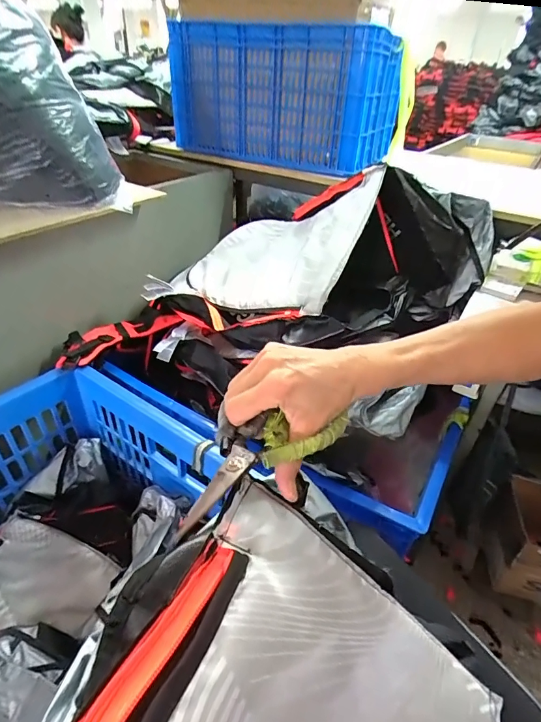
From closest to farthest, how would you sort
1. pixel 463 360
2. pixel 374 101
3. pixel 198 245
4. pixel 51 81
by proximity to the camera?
pixel 463 360, pixel 51 81, pixel 374 101, pixel 198 245

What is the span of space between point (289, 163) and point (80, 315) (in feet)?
2.120

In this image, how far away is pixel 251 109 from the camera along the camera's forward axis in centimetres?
103.0

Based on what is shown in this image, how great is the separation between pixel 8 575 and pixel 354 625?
0.756 metres

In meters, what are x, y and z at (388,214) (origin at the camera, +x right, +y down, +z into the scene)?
(0.231, -0.286, 0.787)

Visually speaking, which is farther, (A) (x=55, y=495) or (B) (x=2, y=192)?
(A) (x=55, y=495)

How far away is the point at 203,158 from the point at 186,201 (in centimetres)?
16.3

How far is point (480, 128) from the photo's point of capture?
226.8cm

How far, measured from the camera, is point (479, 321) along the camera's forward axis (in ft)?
1.146

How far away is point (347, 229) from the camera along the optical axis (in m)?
0.675

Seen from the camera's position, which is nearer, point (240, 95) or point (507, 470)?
point (507, 470)

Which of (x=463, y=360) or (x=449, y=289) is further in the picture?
(x=449, y=289)

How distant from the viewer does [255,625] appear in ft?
0.777

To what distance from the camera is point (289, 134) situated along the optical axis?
1.011m

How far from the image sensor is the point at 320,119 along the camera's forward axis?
98.1 centimetres

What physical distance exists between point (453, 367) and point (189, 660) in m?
0.283

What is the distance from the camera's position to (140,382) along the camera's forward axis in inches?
34.95

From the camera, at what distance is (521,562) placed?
77.6 centimetres

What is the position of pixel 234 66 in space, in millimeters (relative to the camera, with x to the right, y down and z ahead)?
(-88, -712, 977)

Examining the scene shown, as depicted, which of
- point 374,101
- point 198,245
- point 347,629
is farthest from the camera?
point 198,245

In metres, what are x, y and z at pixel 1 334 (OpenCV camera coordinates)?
(-0.536, -0.053, 0.803)

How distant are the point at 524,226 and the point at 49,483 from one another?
112.6 cm

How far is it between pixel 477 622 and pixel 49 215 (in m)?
1.267
